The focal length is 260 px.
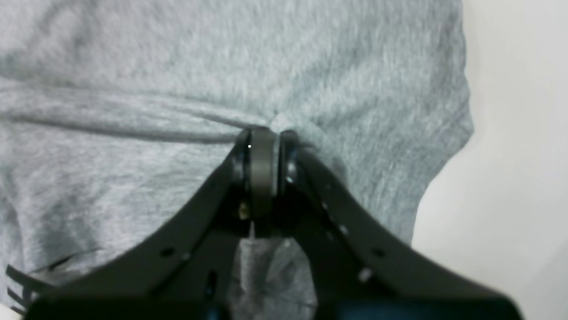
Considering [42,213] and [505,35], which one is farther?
[505,35]

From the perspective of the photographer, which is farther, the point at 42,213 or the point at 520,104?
the point at 520,104

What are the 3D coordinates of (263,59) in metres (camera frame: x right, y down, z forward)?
(-0.011, -0.055, 0.141)

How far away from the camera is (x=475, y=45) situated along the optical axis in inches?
7.11

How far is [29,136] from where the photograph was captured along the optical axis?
0.434 feet

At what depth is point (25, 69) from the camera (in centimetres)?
13.3

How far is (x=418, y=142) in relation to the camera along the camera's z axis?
14.9 cm

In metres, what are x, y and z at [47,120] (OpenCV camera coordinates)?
(-0.122, -0.021, 0.132)

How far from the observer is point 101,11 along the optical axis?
0.455 feet

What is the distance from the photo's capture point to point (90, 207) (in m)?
0.13

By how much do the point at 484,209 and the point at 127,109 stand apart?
0.762 ft

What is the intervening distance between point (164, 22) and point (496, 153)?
23.0cm

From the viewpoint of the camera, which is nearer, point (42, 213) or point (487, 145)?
point (42, 213)

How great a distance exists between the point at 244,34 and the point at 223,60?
18 mm

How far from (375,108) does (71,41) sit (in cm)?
16.9

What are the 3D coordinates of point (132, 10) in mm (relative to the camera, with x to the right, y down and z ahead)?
(-82, -81, 139)

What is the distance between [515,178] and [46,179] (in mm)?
291

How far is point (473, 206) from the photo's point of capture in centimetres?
17.3

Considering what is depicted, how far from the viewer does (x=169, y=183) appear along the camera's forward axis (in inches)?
5.39

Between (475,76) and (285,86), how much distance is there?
0.469ft

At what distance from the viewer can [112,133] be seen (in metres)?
0.14
